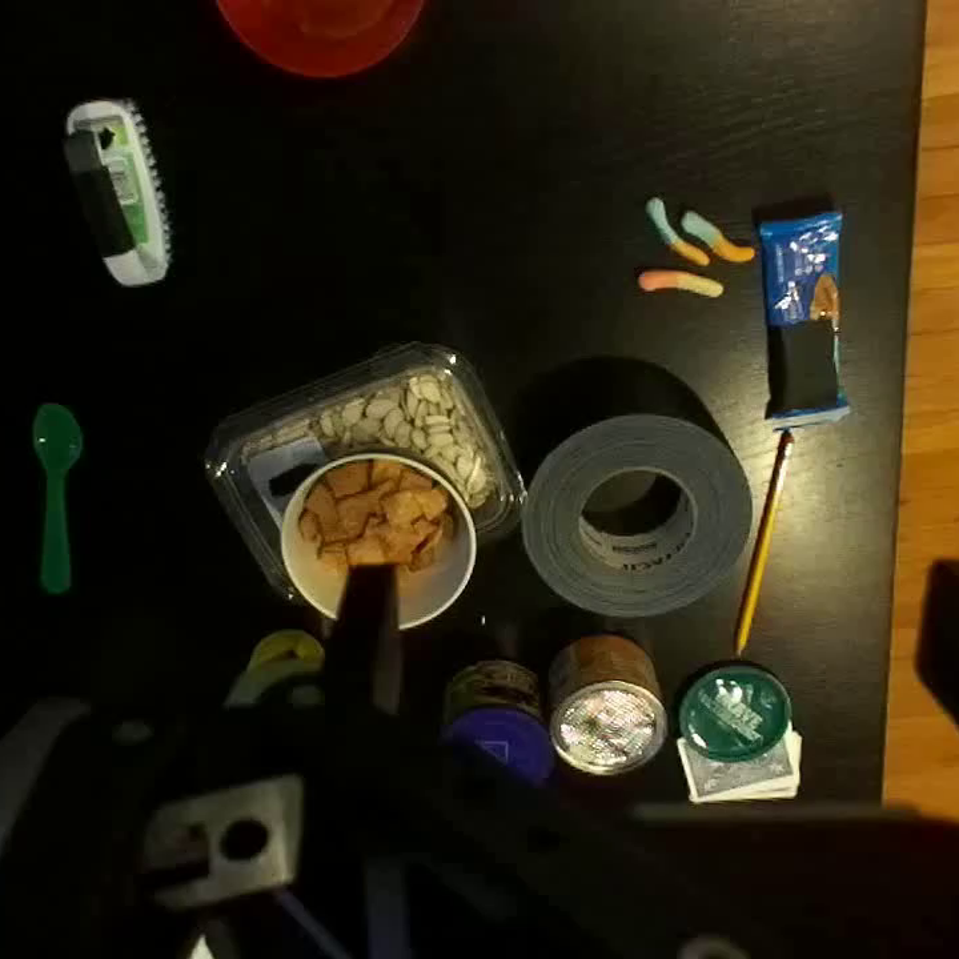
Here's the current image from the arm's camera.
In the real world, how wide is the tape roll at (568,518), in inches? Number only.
6

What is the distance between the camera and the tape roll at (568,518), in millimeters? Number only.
669

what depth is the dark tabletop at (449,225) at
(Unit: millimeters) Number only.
616

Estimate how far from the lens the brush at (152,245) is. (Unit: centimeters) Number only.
59

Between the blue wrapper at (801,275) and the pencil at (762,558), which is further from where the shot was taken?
pencil

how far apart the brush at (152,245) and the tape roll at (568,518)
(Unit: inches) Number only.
13

